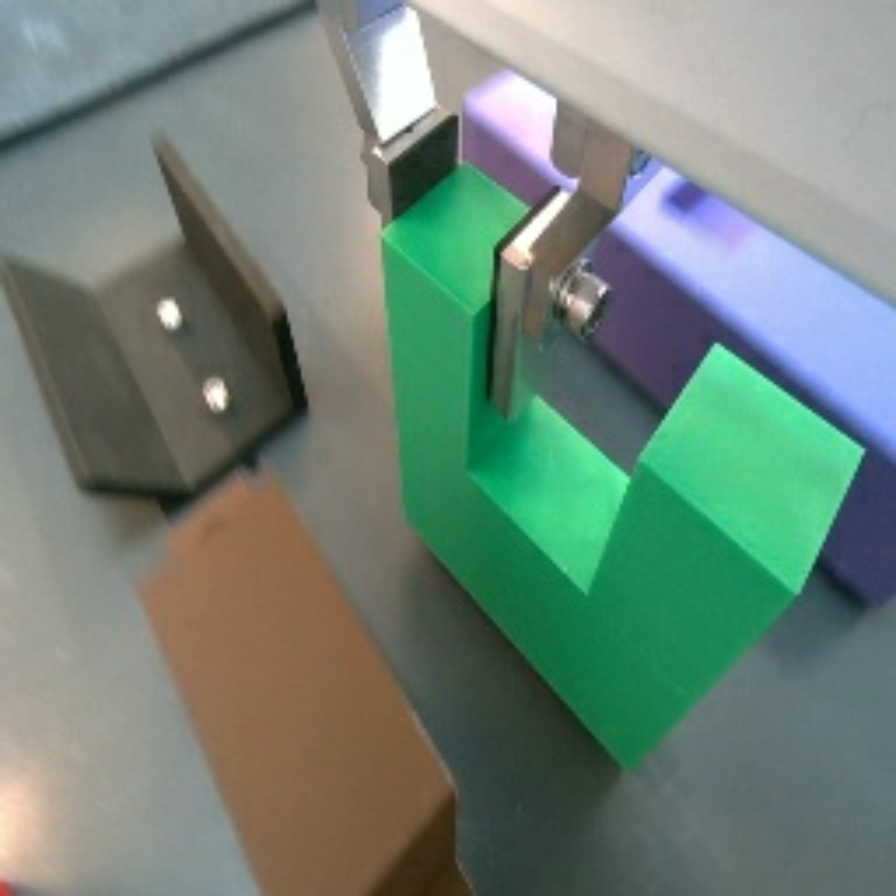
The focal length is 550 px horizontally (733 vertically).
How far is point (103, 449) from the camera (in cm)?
20.4
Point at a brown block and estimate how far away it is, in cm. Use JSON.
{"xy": [330, 785], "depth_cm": 8.6}
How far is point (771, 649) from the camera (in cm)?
19.6
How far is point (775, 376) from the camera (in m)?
0.189
